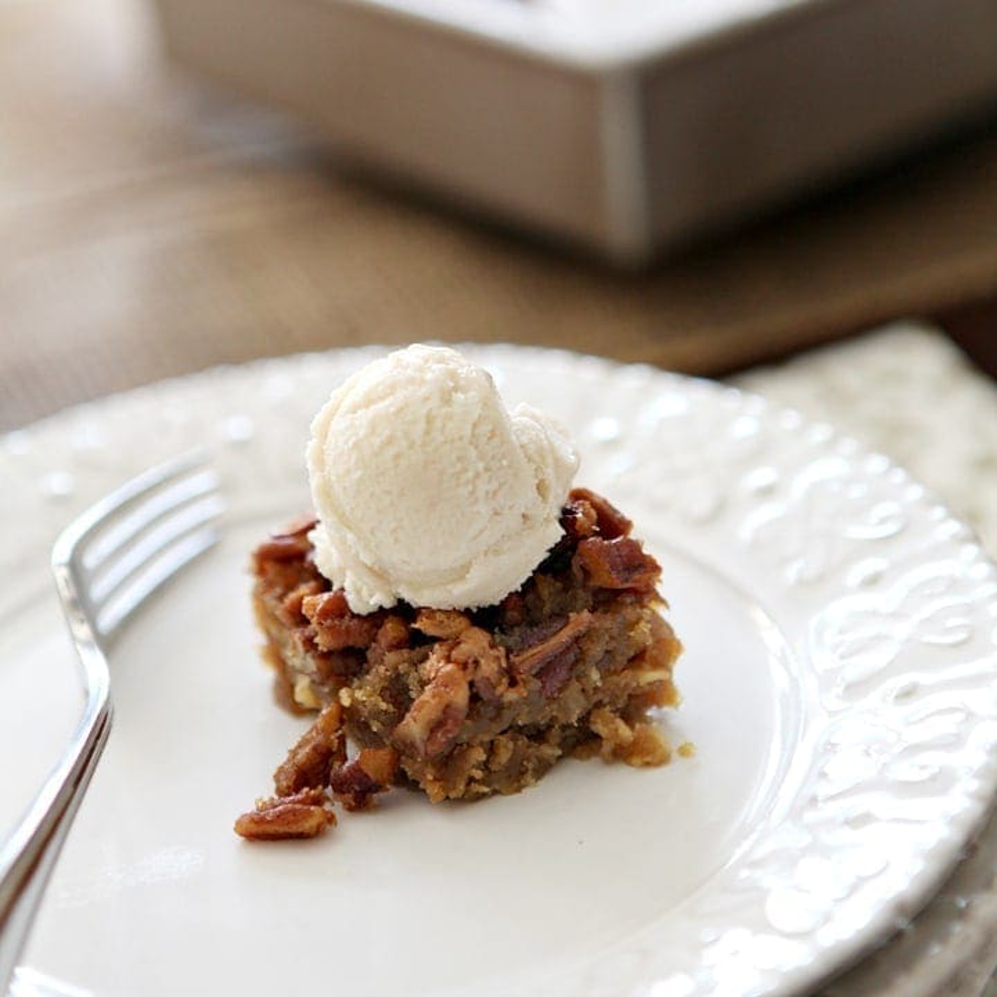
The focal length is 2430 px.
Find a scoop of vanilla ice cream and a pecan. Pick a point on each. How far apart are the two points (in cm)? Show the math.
Scoop of vanilla ice cream: at (432, 483), depth: about 37.7 cm
Pecan: at (284, 820), depth: about 36.8 cm
Offset across the image: about 5.6 cm
Depth offset = 37.7 - 36.8 = 0.9 cm
Straight-line distance = sqrt(offset across the image^2 + depth offset^2) = sqrt(5.6^2 + 0.9^2) = 5.7 cm
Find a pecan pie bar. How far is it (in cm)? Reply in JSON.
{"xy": [465, 676], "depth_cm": 37.0}
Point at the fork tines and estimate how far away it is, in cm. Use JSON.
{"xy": [140, 537], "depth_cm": 44.4}
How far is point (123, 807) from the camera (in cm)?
37.9
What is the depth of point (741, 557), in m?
0.419
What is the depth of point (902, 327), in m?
0.536
